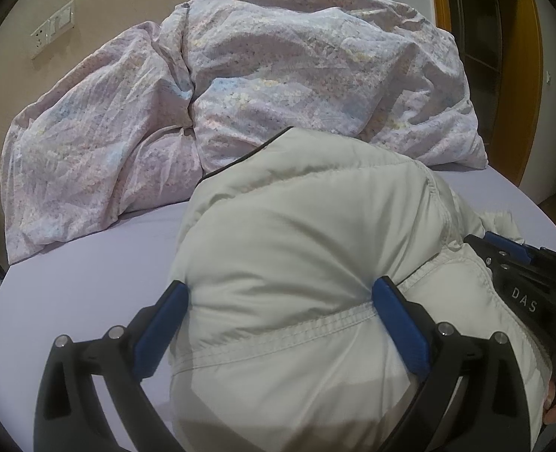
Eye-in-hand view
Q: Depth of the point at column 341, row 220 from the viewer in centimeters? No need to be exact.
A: Approximately 11 centimeters.
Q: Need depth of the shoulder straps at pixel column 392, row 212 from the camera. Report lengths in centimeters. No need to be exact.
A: I'd need a view that shows the shoulder straps, and this one doesn't.
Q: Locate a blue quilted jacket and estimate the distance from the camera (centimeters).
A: I'd need a view that shows the blue quilted jacket, and this one doesn't.
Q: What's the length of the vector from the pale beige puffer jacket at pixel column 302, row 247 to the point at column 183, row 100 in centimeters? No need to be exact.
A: Approximately 32 centimeters.
